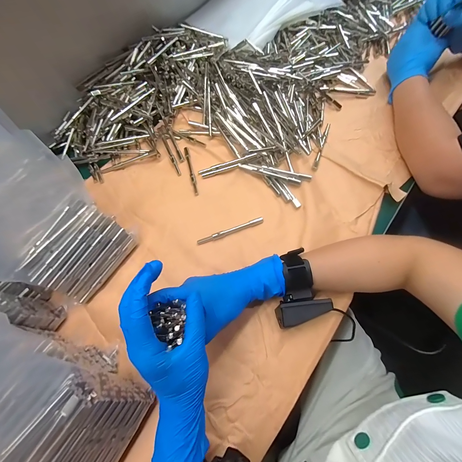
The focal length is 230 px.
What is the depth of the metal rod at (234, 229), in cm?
37.4
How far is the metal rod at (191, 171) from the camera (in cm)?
43.1
